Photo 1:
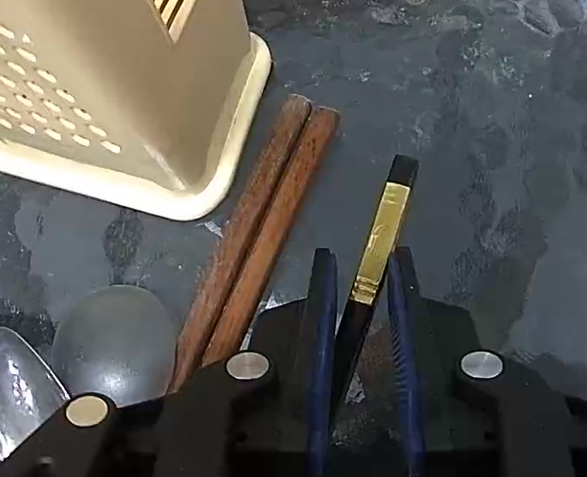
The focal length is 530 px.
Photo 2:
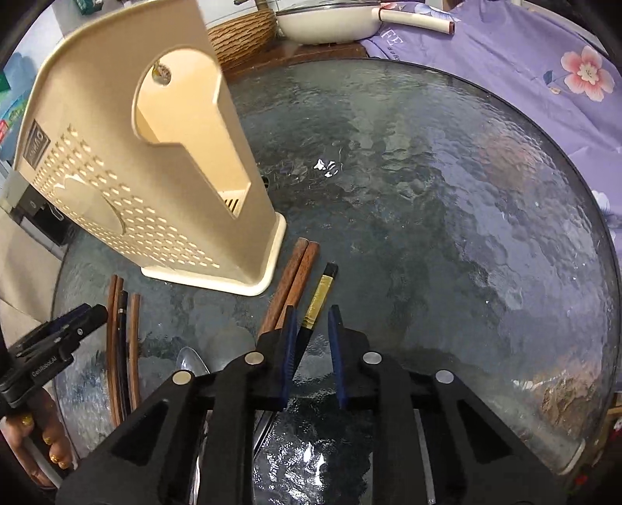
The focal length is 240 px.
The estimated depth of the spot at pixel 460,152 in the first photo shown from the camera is 5.6 inches.
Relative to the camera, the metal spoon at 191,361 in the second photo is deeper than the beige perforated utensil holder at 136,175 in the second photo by 2.9 inches.
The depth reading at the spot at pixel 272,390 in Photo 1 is 3.2 inches.
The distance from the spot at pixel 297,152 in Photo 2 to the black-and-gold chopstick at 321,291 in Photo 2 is 5.6 inches.
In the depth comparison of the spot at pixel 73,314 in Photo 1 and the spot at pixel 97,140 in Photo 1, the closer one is the spot at pixel 97,140 in Photo 1.
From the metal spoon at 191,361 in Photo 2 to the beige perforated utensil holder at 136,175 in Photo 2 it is 4.9 inches.
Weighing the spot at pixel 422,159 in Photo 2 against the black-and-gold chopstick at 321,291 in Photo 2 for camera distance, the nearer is the black-and-gold chopstick at 321,291 in Photo 2.
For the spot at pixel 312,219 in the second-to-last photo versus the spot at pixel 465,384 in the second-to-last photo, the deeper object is the spot at pixel 312,219 in the second-to-last photo.
